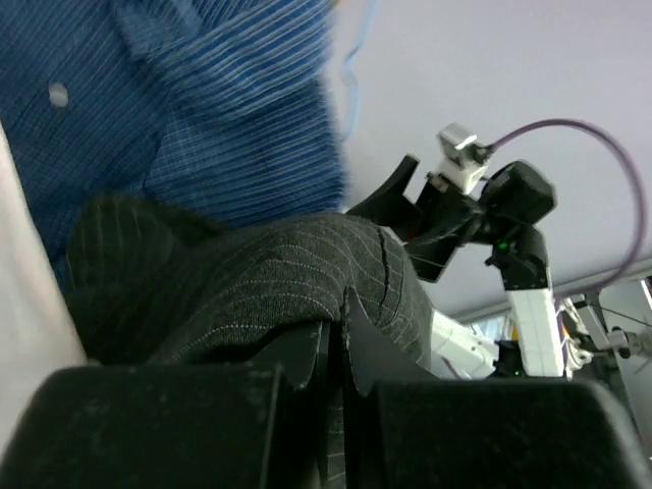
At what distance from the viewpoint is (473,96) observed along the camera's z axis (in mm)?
766

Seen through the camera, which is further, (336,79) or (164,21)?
(336,79)

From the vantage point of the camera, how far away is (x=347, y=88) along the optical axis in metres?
0.858

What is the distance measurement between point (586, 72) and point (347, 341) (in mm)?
804

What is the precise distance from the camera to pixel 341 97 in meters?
0.873

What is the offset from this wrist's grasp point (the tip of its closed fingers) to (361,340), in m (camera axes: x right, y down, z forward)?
(0.006, 0.003, -0.055)

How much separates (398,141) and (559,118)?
30.9 centimetres

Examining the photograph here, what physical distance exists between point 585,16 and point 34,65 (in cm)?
77.0

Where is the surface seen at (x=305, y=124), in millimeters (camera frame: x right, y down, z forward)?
(-20, -91, 302)

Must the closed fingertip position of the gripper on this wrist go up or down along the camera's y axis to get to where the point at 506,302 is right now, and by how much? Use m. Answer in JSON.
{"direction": "down", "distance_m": 0.120}

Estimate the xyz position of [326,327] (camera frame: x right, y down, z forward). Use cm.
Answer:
(-0.1, 2.2, 10.5)

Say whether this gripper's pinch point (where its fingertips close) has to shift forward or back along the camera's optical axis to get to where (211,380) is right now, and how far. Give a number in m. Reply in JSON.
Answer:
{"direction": "back", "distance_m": 0.114}

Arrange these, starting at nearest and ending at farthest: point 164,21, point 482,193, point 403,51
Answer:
point 164,21 < point 482,193 < point 403,51

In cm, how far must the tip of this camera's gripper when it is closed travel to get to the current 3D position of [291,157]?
19.4

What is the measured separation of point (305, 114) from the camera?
29.6 cm

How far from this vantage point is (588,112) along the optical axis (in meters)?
0.710

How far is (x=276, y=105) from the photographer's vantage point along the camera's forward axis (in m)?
0.291

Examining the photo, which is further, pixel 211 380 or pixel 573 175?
pixel 573 175

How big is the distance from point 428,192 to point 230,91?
305 millimetres

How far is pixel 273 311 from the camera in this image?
10.9 centimetres

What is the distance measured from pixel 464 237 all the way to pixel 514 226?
10.7 cm

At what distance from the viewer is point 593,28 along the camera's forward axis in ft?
2.135

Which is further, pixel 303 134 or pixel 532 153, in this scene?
pixel 532 153

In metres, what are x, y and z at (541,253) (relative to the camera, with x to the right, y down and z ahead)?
(0.269, 0.010, 0.507)

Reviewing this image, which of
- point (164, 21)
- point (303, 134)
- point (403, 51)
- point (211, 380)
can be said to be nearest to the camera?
point (211, 380)

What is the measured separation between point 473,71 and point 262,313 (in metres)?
0.778

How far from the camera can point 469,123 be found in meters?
0.799
